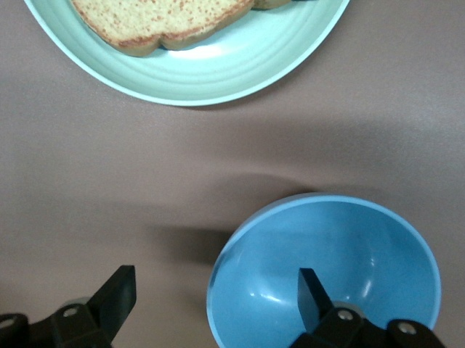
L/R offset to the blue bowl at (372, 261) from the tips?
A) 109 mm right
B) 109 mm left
A
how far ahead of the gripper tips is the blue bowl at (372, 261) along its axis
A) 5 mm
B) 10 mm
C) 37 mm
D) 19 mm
C
